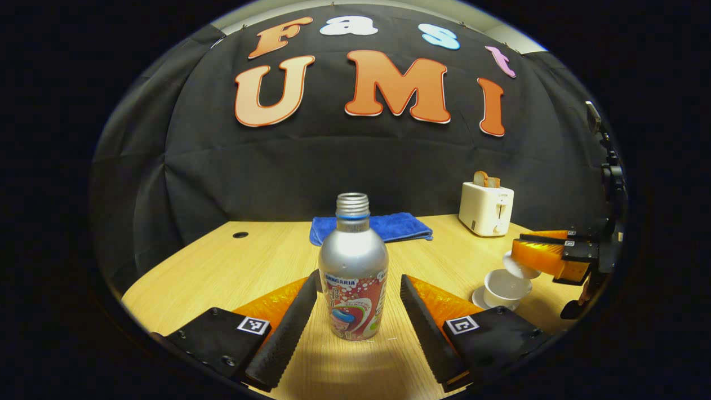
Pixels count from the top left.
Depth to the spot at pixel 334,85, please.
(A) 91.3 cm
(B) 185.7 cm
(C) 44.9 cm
C
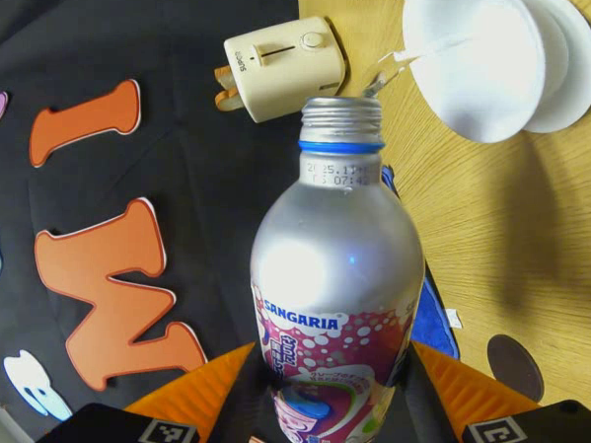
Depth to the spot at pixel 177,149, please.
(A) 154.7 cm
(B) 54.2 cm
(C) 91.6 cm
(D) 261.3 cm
B
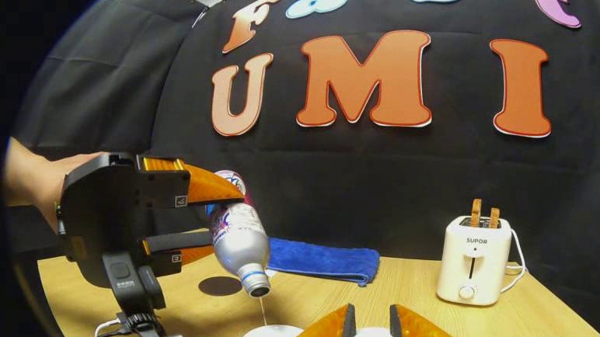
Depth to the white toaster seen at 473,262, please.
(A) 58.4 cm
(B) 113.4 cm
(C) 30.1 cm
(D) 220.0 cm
C
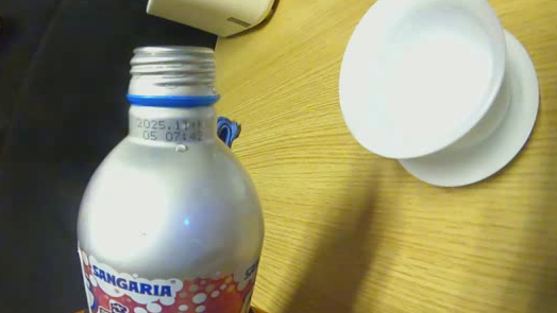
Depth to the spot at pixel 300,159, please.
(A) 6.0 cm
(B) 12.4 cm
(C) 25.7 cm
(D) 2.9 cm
C
